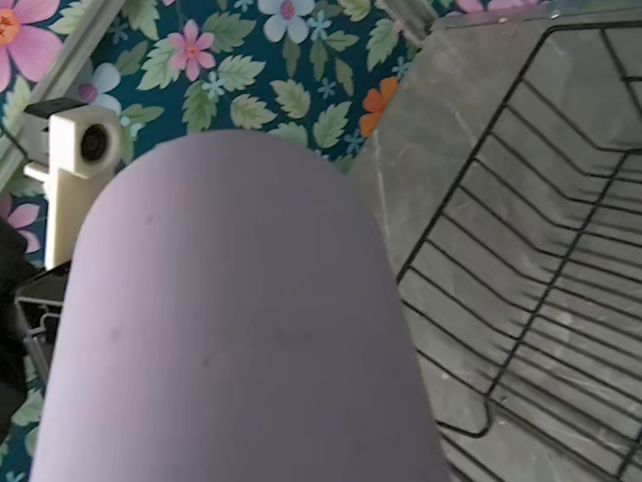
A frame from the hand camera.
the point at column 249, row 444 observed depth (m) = 0.08
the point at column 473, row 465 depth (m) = 0.51
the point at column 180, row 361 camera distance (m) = 0.08
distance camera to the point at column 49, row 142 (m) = 0.30
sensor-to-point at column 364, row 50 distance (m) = 0.90
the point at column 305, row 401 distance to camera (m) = 0.08
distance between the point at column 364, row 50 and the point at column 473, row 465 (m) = 0.59
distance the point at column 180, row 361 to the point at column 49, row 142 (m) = 0.26
